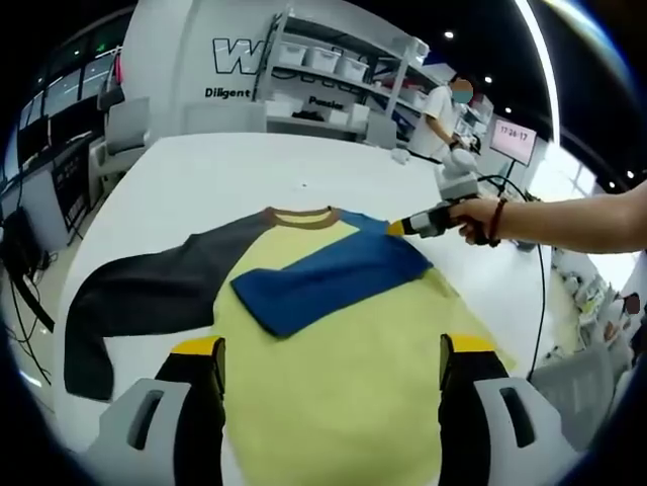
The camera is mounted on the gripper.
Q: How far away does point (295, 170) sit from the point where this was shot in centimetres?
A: Roughly 55.4 cm
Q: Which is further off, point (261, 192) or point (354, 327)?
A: Point (261, 192)
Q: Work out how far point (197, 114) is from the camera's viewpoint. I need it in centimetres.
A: Roughly 73.5 cm
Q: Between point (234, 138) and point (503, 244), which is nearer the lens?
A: Point (503, 244)
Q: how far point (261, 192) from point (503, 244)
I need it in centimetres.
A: Roughly 78.3 cm
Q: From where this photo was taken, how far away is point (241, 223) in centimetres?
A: Roughly 32.0 cm
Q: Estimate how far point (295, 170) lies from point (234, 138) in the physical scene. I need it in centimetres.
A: Roughly 41.8 cm
